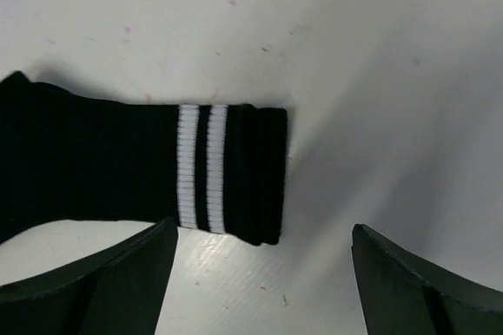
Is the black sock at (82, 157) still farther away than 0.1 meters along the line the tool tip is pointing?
no

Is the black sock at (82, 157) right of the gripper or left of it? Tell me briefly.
For alignment with the black sock at (82, 157), the direction of travel is left.

